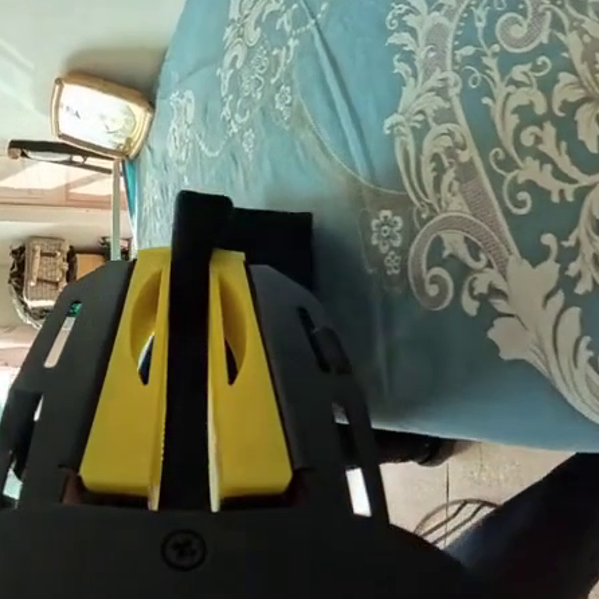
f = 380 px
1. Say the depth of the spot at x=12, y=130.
128.9 cm.
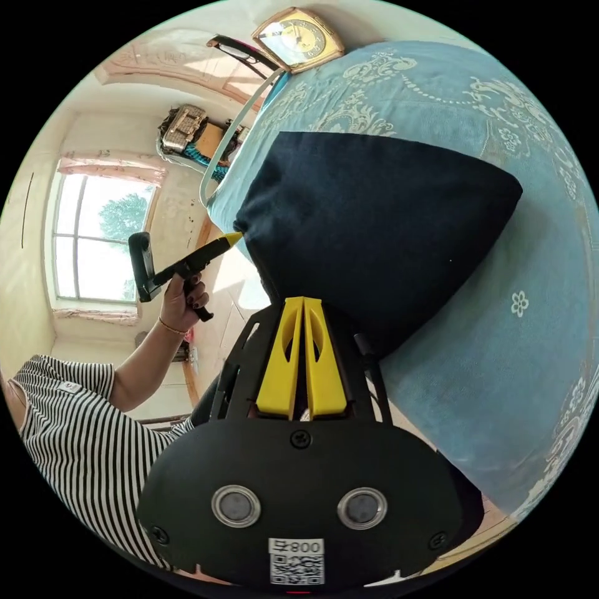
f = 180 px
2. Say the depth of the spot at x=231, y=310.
206.9 cm.
